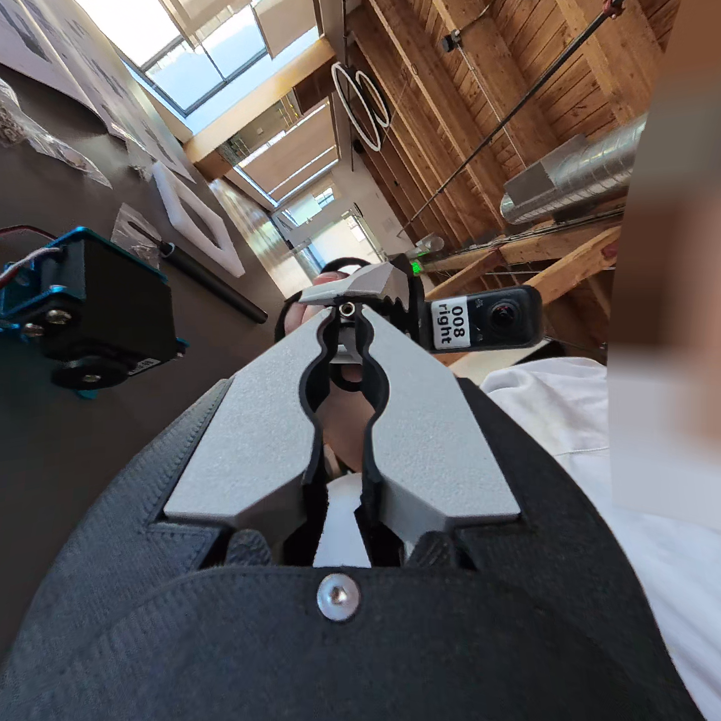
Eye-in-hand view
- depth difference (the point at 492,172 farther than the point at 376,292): 4.28 m.
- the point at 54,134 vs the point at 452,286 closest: The point at 54,134.
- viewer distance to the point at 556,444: 0.27 m.
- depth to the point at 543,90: 3.12 m.
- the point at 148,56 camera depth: 4.14 m.
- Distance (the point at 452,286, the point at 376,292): 4.75 m.
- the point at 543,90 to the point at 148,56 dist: 4.48 m.
